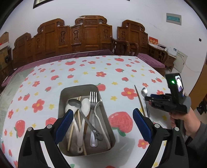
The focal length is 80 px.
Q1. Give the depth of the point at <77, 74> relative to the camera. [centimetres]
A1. The depth is 41 centimetres.

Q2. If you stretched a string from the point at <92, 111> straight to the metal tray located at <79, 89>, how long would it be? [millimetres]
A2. Roughly 88 millimetres in a straight line.

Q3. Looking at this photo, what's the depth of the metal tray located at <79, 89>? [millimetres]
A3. I'd estimate 266 millimetres.

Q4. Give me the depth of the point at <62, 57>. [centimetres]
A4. Somewhere near 96 centimetres.

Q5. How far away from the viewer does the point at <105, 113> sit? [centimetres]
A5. I'd say 19 centimetres.

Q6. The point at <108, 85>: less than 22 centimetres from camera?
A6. No

